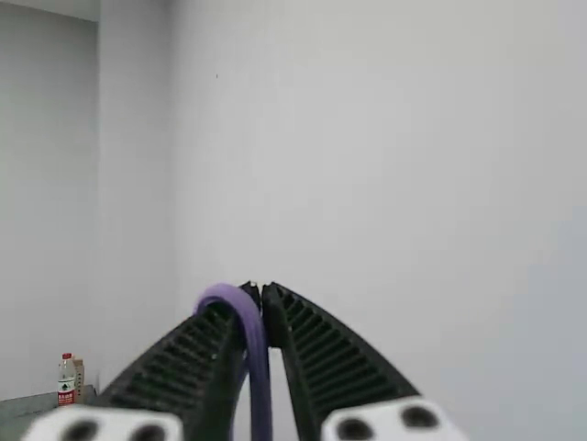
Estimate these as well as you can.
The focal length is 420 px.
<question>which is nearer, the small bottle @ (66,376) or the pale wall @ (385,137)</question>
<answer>the pale wall</answer>
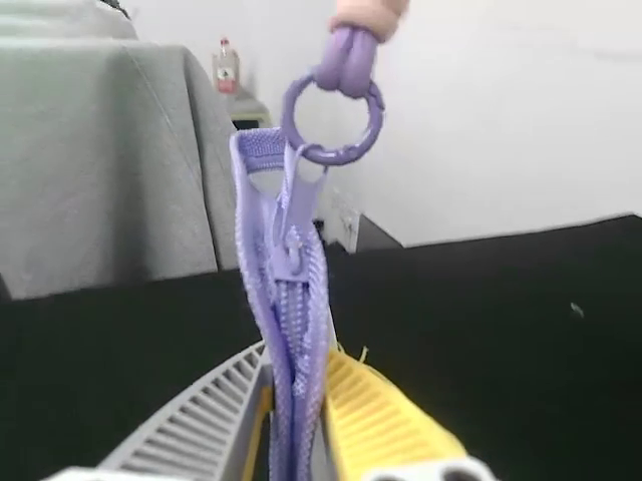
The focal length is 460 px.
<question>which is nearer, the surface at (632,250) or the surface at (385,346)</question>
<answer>the surface at (385,346)</answer>
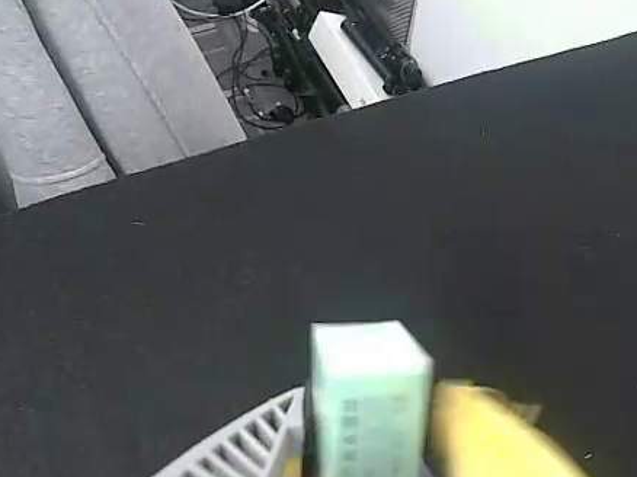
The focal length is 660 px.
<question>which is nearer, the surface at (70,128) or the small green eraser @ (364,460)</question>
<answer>the small green eraser @ (364,460)</answer>
